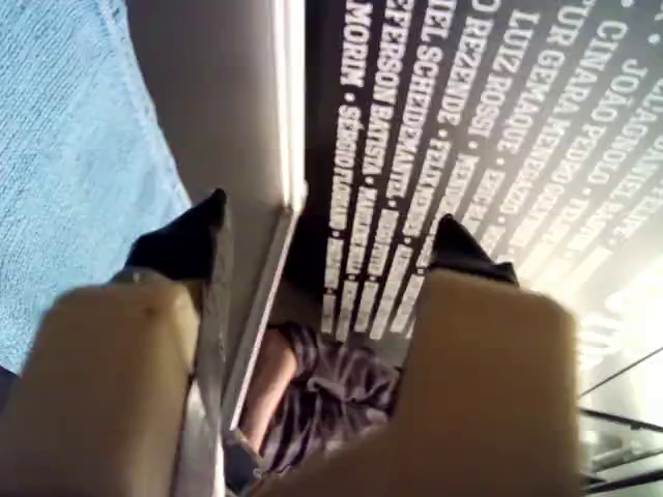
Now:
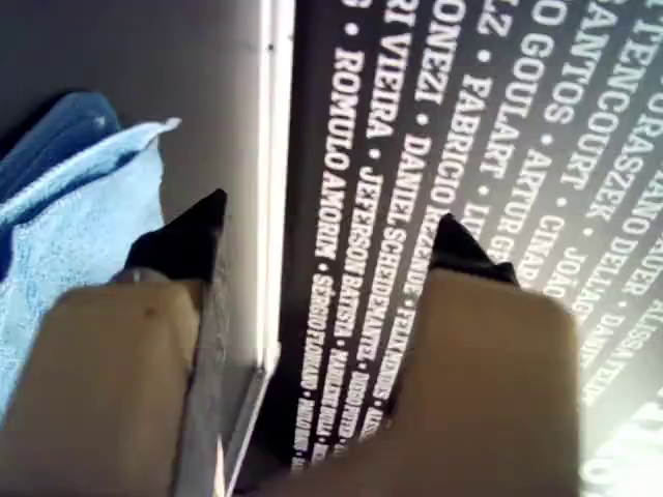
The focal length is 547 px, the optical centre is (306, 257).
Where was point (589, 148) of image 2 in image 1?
out of view
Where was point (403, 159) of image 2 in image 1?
out of view
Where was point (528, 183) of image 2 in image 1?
out of view
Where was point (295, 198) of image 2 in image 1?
[317, 15]
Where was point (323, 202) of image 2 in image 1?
[349, 19]
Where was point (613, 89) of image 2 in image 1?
out of view
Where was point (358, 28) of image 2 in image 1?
out of view
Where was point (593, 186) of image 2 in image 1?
out of view
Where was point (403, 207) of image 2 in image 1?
[440, 20]
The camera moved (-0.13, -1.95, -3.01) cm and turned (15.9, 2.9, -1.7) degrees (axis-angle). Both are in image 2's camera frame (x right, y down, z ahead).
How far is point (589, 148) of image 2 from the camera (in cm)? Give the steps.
Match in image 1: out of view, so can't triangulate
Depth by eye ≈ 56.4 cm
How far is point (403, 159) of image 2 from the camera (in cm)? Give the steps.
Match in image 1: out of view, so can't triangulate
Depth by eye ≈ 62.8 cm
